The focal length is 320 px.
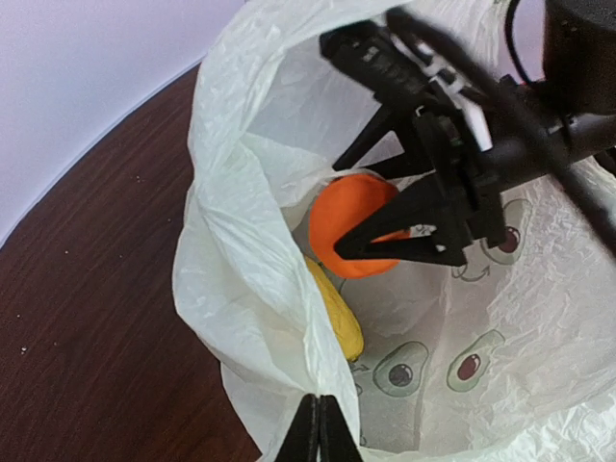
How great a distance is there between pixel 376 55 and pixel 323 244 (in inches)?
4.99

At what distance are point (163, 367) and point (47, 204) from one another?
32.5cm

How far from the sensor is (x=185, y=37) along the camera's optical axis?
0.52 meters

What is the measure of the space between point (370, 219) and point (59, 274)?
38.7cm

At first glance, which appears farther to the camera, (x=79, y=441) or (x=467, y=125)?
(x=79, y=441)

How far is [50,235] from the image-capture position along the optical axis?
34.8 cm

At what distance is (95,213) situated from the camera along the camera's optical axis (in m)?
0.37

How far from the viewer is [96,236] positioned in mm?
352

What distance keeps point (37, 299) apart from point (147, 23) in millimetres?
478

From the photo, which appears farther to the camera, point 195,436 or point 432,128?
point 195,436

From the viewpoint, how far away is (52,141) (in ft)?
1.24

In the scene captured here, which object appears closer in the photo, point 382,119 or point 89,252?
point 382,119

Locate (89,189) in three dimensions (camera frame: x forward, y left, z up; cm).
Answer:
(39.1, 33.0, 7.5)

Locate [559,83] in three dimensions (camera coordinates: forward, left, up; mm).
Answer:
(110, -114, 73)

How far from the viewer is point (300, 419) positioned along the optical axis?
0.08 metres

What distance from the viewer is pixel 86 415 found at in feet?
0.80

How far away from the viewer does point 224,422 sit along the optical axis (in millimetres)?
262
